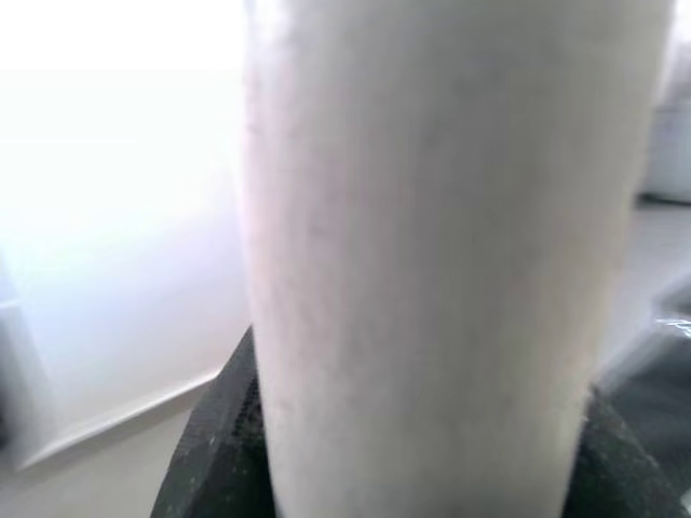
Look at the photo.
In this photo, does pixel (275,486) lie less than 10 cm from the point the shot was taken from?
Yes.
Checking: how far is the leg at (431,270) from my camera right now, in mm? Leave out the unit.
52
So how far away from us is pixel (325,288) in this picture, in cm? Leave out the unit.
5.6
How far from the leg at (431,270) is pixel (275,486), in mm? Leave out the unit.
40
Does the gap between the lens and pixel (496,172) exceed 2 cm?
Yes.
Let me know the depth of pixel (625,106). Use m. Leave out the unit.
0.051
